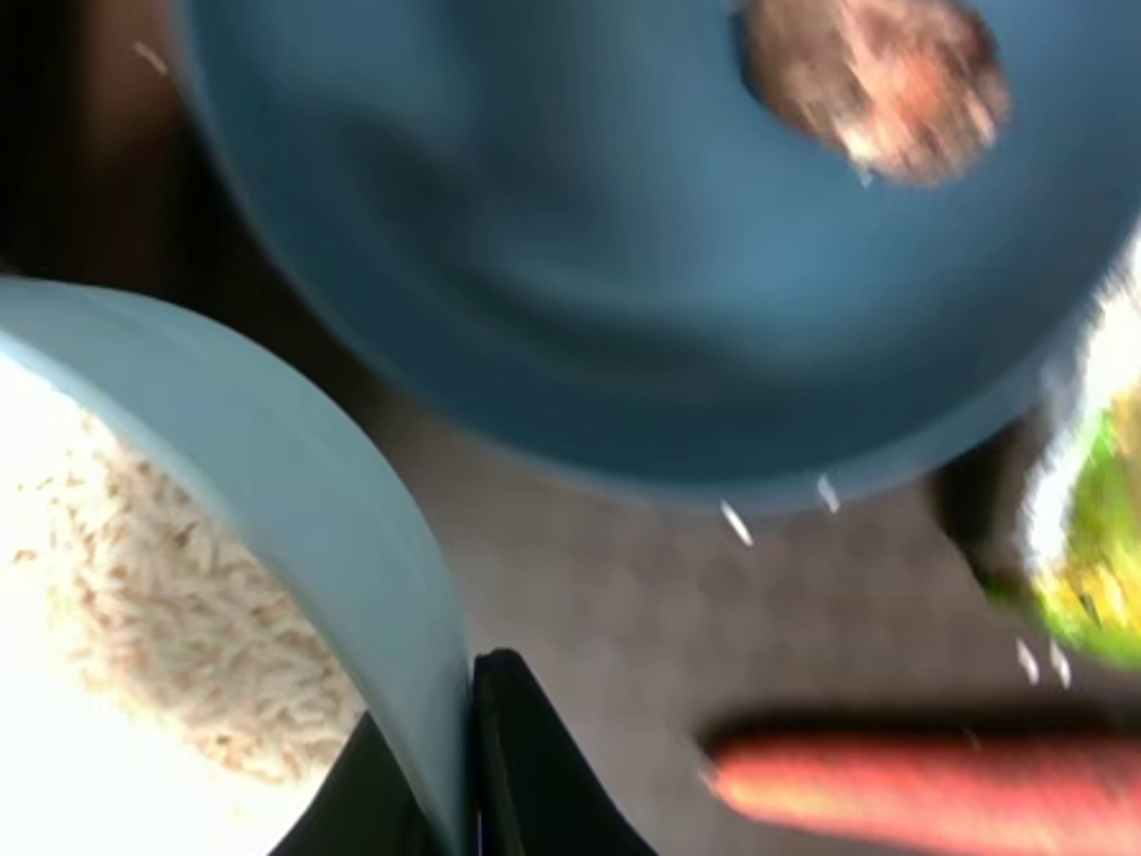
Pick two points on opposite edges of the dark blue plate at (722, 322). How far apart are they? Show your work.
Physical span ≈ 17.6 cm
Edge pixels: (253, 221), (1134, 221)
Apparent span = 1134 − 253 = 881 px
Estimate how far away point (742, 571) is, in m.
0.21
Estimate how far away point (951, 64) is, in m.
0.18
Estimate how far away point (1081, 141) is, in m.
0.18
